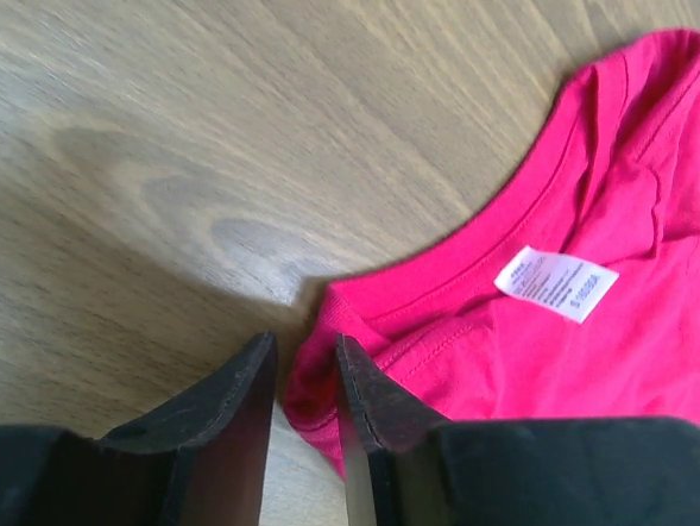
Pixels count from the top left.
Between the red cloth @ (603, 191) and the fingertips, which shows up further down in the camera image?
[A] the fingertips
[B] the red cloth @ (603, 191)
[A] the fingertips
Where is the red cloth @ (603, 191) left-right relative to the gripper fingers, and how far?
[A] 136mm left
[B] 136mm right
[B] 136mm right
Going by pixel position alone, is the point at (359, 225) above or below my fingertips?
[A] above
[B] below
[A] above
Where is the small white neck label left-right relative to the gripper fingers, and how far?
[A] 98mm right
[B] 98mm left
[A] 98mm right
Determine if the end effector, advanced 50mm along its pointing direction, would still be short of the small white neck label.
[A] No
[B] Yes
[A] No
